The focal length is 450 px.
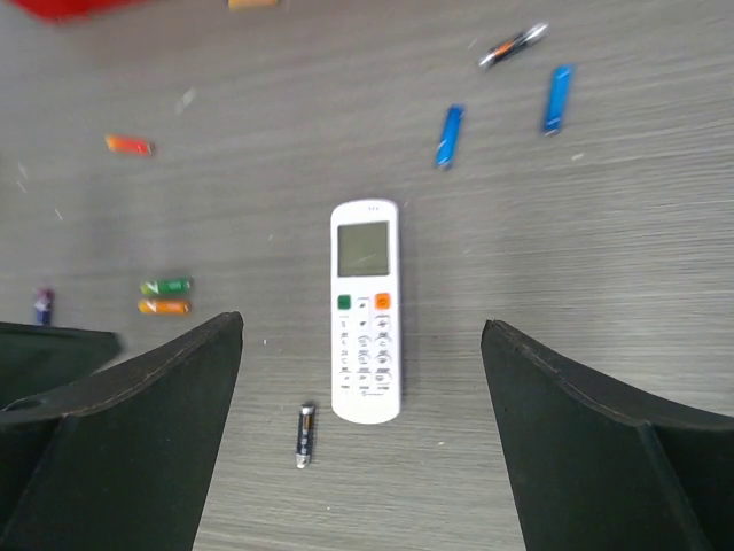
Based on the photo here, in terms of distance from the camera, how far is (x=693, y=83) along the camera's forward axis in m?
0.266

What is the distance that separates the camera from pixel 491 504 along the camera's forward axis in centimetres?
27.9

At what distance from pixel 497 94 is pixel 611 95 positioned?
7.0cm

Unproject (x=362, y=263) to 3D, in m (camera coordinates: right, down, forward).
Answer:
(-0.004, -0.008, 0.295)

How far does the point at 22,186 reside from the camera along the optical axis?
412 millimetres

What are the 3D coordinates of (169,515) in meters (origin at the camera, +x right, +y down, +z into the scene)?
(-0.045, 0.054, 0.099)

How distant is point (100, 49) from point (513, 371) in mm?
455

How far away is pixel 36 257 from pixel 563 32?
463 millimetres

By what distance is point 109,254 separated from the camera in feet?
1.240

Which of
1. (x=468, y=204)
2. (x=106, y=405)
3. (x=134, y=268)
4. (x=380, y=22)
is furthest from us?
(x=134, y=268)

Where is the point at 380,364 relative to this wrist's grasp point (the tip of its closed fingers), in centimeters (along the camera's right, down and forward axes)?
(1.0, 3.8, 13.3)

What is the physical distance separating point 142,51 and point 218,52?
78 millimetres

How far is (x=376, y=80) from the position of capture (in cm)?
32.3

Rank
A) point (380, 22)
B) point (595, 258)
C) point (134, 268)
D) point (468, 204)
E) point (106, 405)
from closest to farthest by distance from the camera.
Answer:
point (106, 405) < point (595, 258) < point (468, 204) < point (380, 22) < point (134, 268)

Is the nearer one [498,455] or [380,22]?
[498,455]

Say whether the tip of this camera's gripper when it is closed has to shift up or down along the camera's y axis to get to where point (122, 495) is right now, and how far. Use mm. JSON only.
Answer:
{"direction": "down", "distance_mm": 22}

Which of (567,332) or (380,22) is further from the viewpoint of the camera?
(380,22)

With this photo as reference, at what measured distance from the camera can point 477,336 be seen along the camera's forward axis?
0.950 feet

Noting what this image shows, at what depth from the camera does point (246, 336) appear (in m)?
0.336

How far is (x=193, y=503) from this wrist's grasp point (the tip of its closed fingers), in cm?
6.8

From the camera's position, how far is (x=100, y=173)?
15.27 inches

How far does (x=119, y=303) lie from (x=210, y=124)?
166 mm

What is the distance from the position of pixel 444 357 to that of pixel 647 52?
228mm

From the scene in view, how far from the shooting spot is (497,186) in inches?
11.55

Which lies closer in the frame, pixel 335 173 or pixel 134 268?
pixel 335 173

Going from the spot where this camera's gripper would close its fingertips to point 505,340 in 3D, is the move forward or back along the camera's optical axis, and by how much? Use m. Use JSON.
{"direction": "back", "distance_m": 0.021}

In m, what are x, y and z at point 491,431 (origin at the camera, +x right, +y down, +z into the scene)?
(0.077, 0.098, 0.282)
